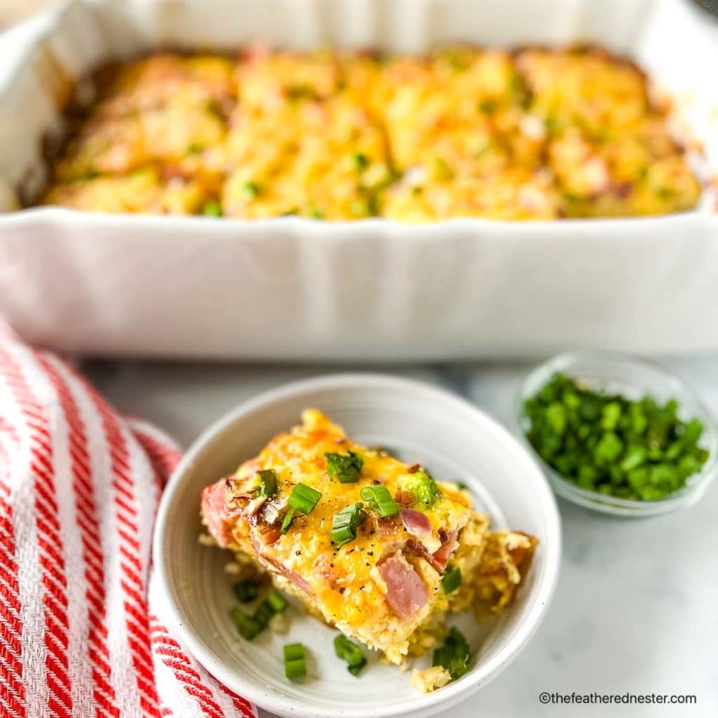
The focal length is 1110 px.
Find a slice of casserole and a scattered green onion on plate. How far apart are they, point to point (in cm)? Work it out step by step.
Slice of casserole: pixel (357, 536), depth: about 38.6 cm
Scattered green onion on plate: pixel (453, 654), depth: about 41.1 cm
Offset in the image plane: about 6.0 cm
Depth offset = 41.1 - 38.6 = 2.5 cm
Distance = sqrt(offset in the image plane^2 + depth offset^2) = sqrt(6.0^2 + 2.5^2) = 6.5 cm
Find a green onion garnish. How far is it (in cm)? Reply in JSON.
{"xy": [614, 439], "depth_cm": 46.6}
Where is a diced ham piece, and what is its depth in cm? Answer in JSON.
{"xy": [402, 586], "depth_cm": 37.7}
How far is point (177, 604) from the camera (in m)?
0.405
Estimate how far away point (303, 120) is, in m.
0.562
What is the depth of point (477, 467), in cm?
46.9
